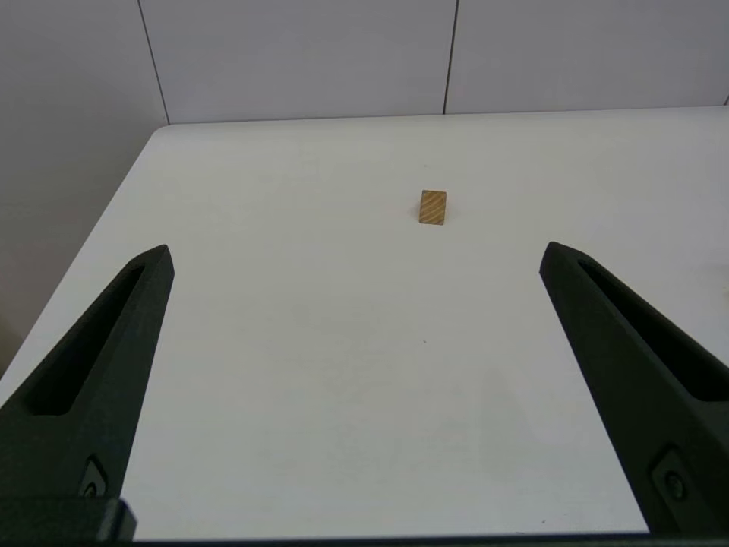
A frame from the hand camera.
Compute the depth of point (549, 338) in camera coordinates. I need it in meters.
Somewhere near 0.391 meters.

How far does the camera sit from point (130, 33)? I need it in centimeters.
I'd say 61.5 centimeters.

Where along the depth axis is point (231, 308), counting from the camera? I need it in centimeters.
It's roughly 40.9 centimeters from the lens.

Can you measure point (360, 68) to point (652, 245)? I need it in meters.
roughly 0.416 meters

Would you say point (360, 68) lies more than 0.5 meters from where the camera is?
Yep

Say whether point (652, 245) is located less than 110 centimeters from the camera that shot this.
Yep

